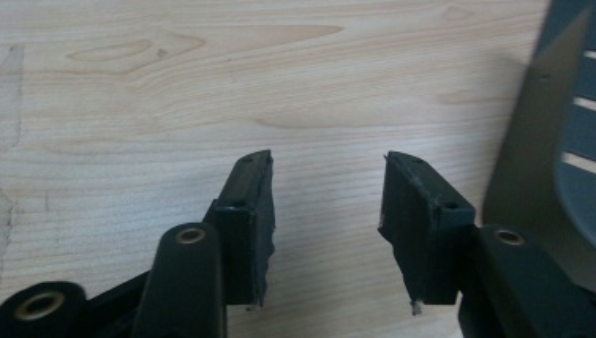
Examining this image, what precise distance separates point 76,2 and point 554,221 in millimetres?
226

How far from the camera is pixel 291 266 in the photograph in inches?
4.97

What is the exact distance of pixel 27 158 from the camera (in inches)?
5.20

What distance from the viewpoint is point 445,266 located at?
0.252ft

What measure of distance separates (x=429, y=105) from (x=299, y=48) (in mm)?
70

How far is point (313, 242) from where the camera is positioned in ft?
0.430

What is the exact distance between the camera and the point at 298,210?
136 mm

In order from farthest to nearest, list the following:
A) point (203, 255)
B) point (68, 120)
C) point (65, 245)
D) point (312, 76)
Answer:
point (312, 76) → point (68, 120) → point (65, 245) → point (203, 255)

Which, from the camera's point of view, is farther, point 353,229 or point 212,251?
point 353,229

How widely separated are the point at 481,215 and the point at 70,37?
0.203m

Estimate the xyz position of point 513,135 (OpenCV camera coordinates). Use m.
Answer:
(0.098, -0.016, 0.156)

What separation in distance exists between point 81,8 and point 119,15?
18 mm

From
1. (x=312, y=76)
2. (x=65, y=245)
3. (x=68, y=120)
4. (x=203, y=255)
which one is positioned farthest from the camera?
(x=312, y=76)

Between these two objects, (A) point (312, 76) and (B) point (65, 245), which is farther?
(A) point (312, 76)

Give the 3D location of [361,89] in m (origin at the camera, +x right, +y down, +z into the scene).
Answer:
(0.031, -0.039, 0.167)

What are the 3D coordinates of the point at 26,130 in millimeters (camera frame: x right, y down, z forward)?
(-110, -16, 137)

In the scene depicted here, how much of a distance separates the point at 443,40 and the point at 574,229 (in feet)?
0.406

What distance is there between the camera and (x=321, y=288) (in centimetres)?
12.4

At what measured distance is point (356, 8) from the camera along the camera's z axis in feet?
0.630

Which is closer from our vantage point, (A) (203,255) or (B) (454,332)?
(A) (203,255)

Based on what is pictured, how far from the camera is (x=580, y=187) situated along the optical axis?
15.4cm

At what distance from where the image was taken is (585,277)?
112mm

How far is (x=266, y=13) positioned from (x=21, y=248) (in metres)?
0.150
